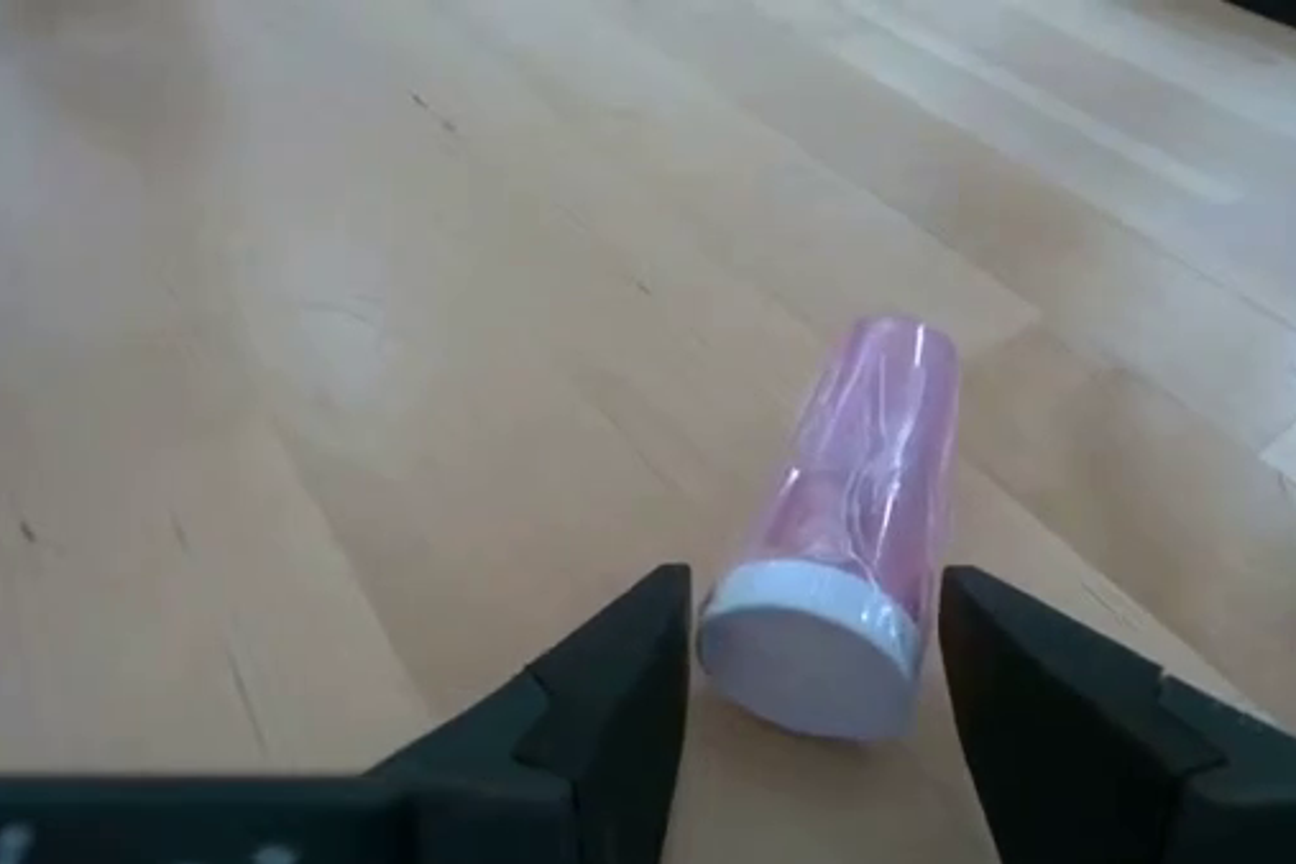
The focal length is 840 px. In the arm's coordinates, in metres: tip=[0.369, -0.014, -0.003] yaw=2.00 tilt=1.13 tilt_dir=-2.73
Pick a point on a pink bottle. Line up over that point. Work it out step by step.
Pink bottle: pixel (819, 612)
Where the gripper would land: (836, 599)
Gap right in the picture ≈ -0.005 m
Gap up in the picture ≈ -0.010 m
Picture right, in the arm's axes = (cos(yaw), sin(yaw)) = (cos(2.00), sin(2.00)) = (-0.416, 0.909)
Picture up, in the arm's axes = (-sin(yaw), cos(yaw)) = (-0.909, -0.416)
Move = gap right × picture right + gap up × picture up = -0.005 × (-0.416, 0.909) + (-0.010) × (-0.909, -0.416) = (0.011, 0.000) m
Target = tip + move = (0.369, -0.014) + (0.011, 0.000) = (0.380, -0.014) m
Length of the move = √(0.011² + 0.000²) = 0.011 m
Already lined up (within 0.02 m)? 0.011 < 0.02, so yes
